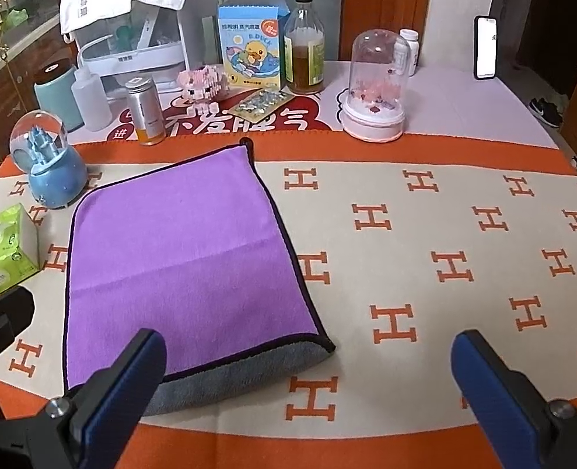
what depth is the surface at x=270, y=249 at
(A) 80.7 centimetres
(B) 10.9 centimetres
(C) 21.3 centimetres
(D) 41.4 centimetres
D
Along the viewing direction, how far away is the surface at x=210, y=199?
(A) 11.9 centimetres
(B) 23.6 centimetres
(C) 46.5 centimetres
C
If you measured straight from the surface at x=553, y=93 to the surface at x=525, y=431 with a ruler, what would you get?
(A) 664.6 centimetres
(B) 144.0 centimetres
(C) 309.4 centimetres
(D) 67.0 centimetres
C
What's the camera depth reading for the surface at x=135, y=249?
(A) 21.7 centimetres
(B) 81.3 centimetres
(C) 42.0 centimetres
C
